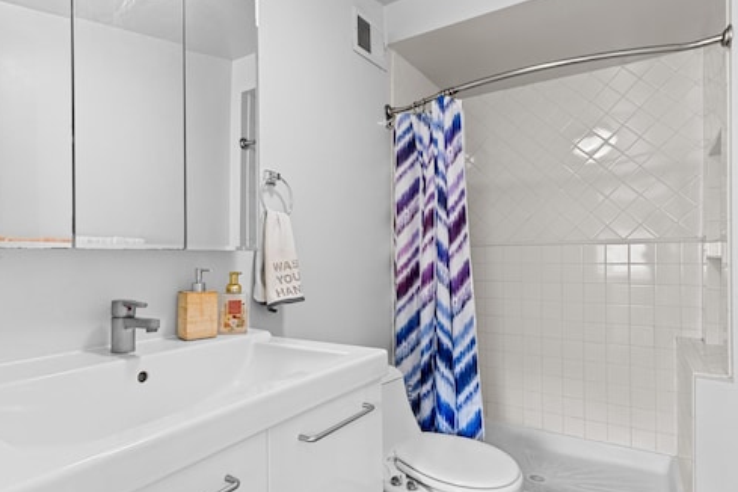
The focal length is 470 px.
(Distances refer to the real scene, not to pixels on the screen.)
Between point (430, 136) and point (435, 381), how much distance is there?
106cm

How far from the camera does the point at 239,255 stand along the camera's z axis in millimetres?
1531

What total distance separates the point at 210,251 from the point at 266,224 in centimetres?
20

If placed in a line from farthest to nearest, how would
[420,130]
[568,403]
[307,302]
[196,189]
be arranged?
[568,403], [420,130], [307,302], [196,189]

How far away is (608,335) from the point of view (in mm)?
2508

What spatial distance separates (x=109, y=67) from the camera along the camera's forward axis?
1.16 metres

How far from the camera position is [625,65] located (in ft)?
8.26

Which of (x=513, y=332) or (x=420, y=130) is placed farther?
(x=513, y=332)

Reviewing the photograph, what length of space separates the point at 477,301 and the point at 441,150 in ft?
3.85

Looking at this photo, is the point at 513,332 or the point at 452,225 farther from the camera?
the point at 513,332

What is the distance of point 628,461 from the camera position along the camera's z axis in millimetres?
2360

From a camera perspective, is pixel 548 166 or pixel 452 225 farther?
pixel 548 166

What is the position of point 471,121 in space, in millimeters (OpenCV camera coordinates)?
(619, -757, 2944)

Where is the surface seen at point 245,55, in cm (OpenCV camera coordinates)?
(-40, -62, 153)

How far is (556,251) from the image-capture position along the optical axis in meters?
2.64

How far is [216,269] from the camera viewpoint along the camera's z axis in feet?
4.76

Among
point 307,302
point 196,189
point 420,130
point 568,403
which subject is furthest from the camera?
point 568,403

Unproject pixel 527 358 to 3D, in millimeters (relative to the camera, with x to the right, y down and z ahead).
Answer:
(888, 636, 2716)

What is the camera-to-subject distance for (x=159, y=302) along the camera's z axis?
127 centimetres

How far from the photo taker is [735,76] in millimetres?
1591

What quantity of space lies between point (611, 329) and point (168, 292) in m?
2.19

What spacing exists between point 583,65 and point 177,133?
211 centimetres

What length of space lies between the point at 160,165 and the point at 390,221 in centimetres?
123
